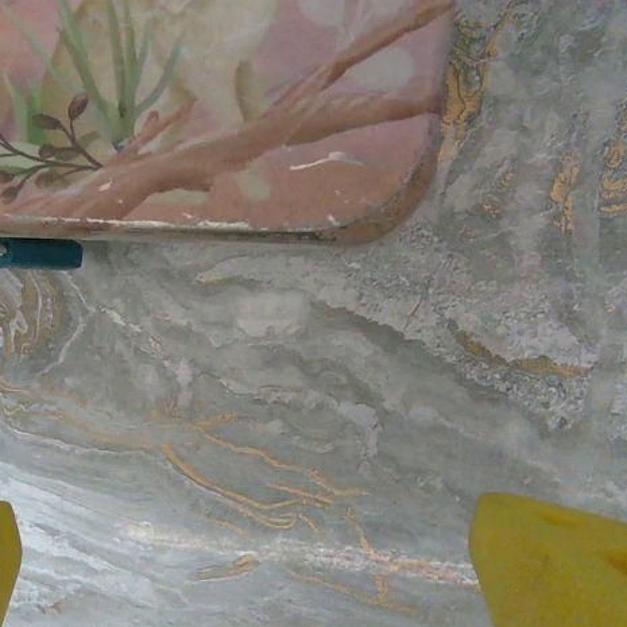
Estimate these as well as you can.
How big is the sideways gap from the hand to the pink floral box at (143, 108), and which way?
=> 1.7 centimeters left.
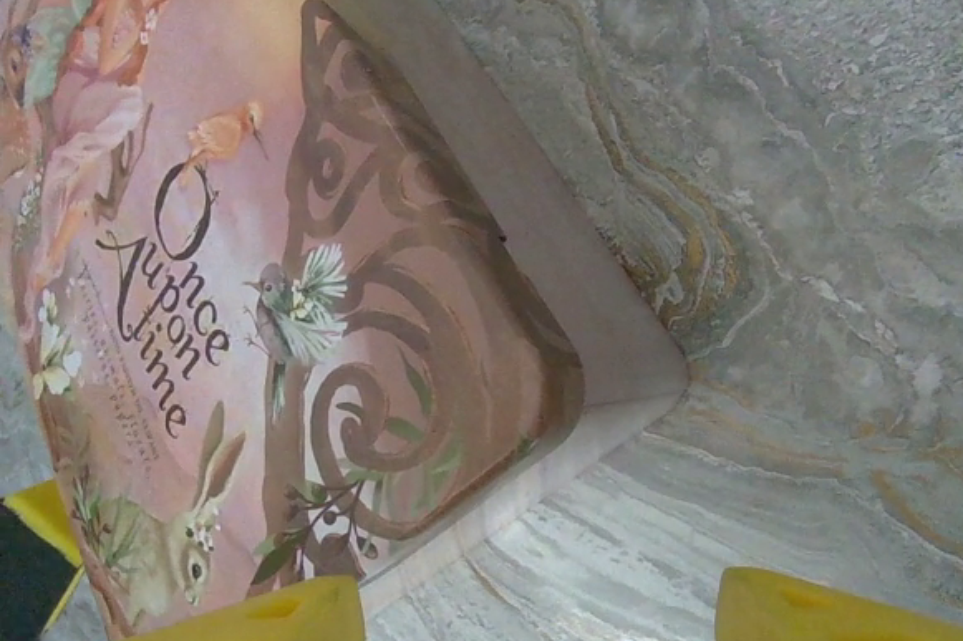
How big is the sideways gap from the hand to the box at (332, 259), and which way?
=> 4.5 centimeters left.
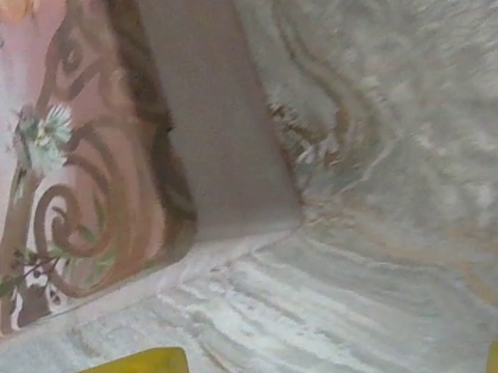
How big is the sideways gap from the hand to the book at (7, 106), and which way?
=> 12.2 centimeters left.
